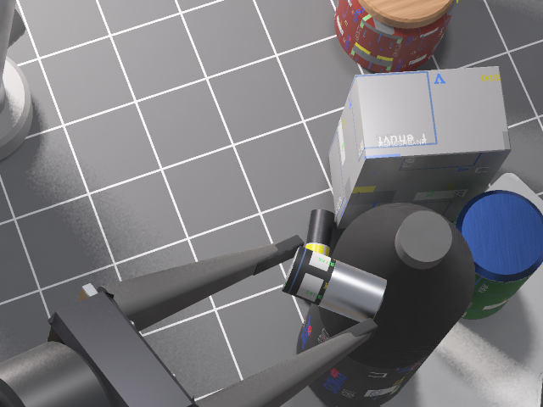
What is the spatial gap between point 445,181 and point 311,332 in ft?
0.48

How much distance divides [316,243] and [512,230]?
6.47 inches

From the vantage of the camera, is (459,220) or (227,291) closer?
(459,220)

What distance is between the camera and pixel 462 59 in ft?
4.18

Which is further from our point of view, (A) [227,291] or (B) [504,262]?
(A) [227,291]

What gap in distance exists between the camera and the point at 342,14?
48.37 inches

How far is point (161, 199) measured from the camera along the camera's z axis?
122.0 centimetres

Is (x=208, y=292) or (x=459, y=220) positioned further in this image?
(x=459, y=220)

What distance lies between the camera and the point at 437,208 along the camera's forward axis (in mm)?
1192

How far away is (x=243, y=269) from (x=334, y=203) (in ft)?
1.31

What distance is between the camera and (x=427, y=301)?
3.070 feet

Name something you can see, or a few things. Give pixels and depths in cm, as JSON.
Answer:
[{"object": "bottle", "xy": [407, 307], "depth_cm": 93.7}, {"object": "can", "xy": [500, 247], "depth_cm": 109.9}]

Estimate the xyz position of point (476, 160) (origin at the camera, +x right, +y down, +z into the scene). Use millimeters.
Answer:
(139, -29, 1090)

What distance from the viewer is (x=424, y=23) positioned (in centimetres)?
117.9

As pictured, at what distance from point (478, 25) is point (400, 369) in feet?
1.17

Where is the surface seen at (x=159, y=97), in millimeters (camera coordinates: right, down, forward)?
(-87, -82, 1245)

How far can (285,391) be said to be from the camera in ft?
2.57

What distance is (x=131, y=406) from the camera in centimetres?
72.6
